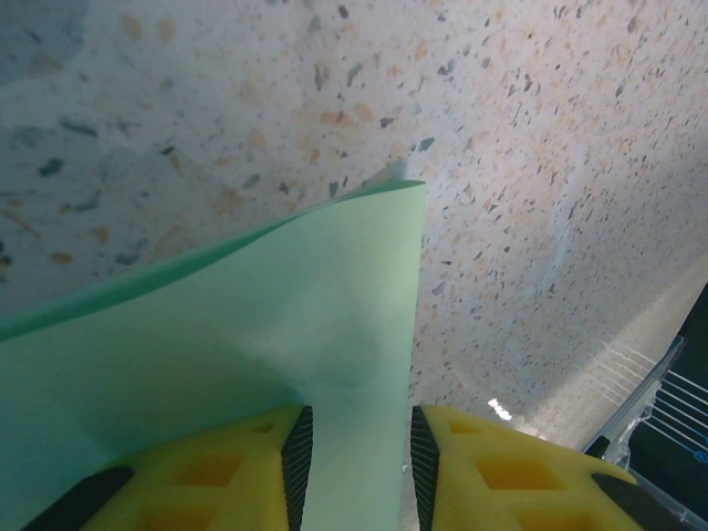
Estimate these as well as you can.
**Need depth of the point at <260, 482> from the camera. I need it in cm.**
5.9 centimeters

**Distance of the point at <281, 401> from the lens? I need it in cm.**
8.4 centimeters

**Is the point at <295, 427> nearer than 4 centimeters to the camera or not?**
no

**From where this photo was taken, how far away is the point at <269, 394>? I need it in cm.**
8.1 centimeters

